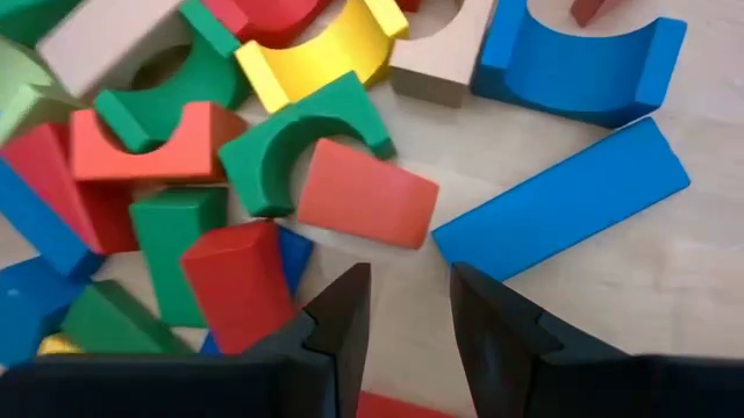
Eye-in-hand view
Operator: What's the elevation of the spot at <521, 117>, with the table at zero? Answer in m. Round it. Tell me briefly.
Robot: It's 0.00 metres up.
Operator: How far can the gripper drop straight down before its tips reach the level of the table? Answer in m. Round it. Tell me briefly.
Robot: I'd estimate 0.05 metres.
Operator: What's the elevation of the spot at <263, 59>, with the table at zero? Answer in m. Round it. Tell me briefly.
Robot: It's 0.03 metres up.
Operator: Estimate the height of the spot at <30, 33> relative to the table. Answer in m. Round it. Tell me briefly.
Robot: Its height is 0.02 metres.
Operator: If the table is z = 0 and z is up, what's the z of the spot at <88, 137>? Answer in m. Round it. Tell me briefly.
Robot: It's 0.03 metres up.
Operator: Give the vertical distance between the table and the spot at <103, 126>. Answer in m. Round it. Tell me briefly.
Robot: It's 0.03 metres up.
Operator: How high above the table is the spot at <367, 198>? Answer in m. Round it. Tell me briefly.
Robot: It's 0.02 metres up.
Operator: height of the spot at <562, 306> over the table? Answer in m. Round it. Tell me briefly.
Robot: It's 0.00 metres up.
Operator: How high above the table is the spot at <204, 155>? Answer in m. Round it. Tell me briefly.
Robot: Its height is 0.03 metres.
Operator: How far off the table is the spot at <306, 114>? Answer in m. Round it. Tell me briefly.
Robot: It's 0.03 metres up.
